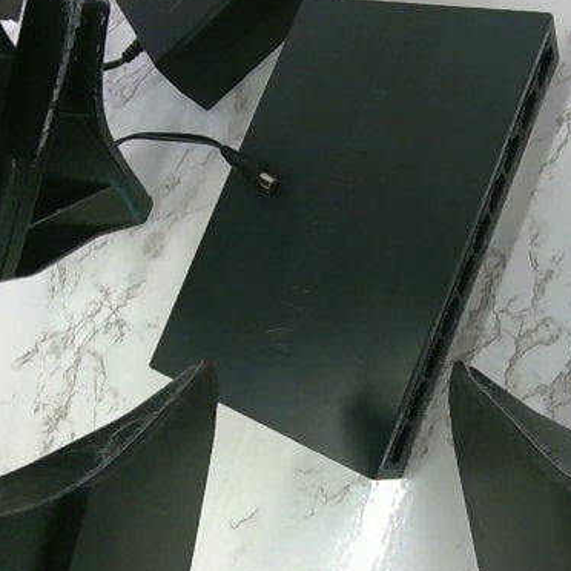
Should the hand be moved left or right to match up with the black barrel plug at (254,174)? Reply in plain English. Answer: To reach the black barrel plug at (254,174), the hand has to go left.
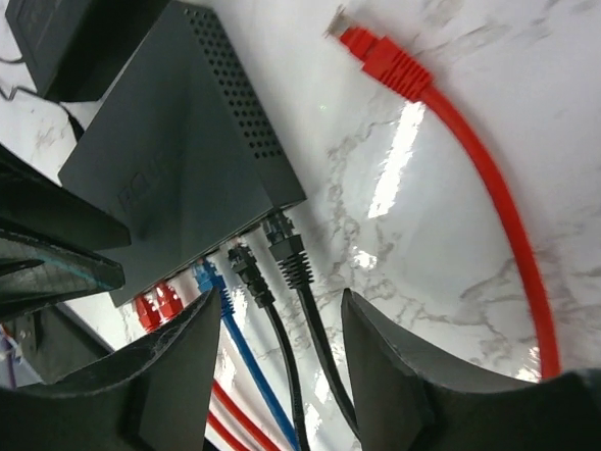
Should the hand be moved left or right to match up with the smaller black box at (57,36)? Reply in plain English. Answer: To reach the smaller black box at (57,36), the hand has to go left.
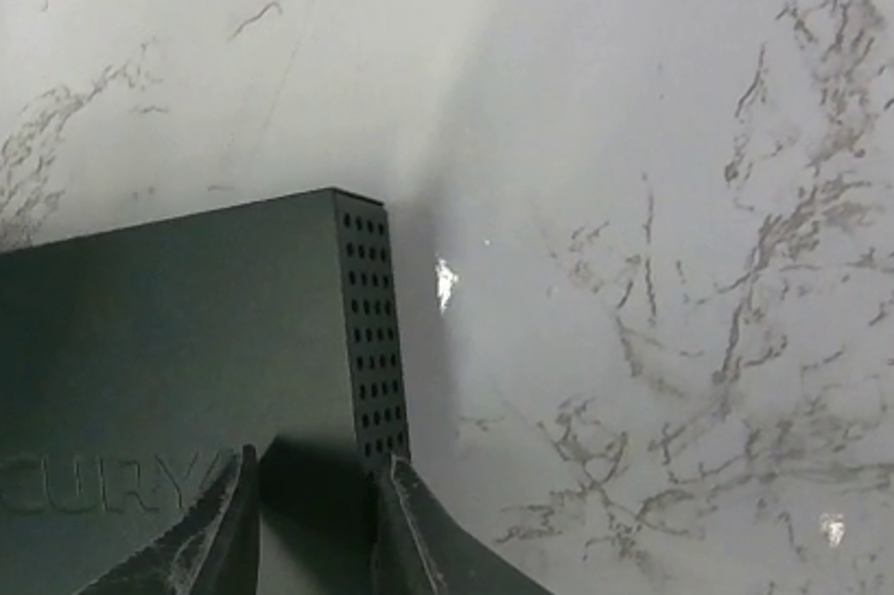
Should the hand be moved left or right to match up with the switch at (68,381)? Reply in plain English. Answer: To reach the switch at (68,381), the hand has to go left.
